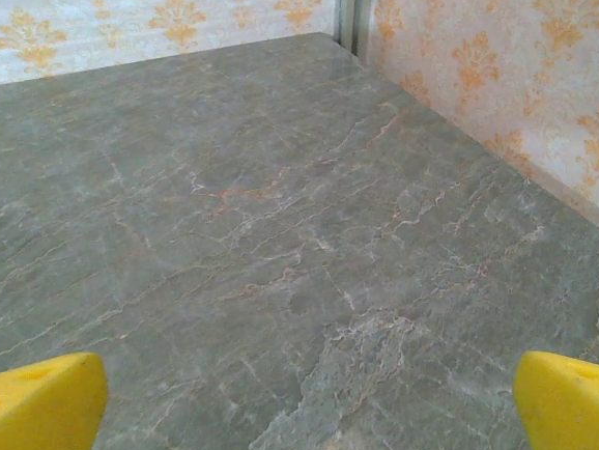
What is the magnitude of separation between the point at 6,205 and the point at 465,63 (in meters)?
0.394

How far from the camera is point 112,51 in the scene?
43.2 cm

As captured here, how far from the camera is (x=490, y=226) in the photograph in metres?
0.257

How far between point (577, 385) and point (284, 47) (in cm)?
47.3

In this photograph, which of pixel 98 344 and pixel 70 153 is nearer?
pixel 98 344

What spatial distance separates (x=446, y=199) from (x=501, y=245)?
1.93 inches

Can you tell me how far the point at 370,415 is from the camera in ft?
0.571

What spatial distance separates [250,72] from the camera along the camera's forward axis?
0.427 m

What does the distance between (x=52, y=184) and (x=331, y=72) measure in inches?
11.17

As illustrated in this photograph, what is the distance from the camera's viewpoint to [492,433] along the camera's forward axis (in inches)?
6.61

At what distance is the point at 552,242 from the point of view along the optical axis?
0.247m

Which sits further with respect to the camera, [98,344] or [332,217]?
[332,217]

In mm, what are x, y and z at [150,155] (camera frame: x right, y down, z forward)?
(-115, -54, 316)

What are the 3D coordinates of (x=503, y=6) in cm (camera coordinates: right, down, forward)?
(16.5, -17.7, 31.9)

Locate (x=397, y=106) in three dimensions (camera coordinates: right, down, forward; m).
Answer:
(0.091, -0.110, 0.373)

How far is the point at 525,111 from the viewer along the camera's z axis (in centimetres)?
33.1

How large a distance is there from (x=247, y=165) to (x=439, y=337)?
182 millimetres

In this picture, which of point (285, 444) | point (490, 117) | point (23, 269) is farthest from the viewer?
point (490, 117)

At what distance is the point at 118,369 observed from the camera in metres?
0.190

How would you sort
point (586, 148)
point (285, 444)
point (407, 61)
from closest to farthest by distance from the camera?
1. point (285, 444)
2. point (586, 148)
3. point (407, 61)

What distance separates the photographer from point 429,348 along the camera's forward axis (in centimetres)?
19.6

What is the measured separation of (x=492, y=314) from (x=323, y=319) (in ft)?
0.291
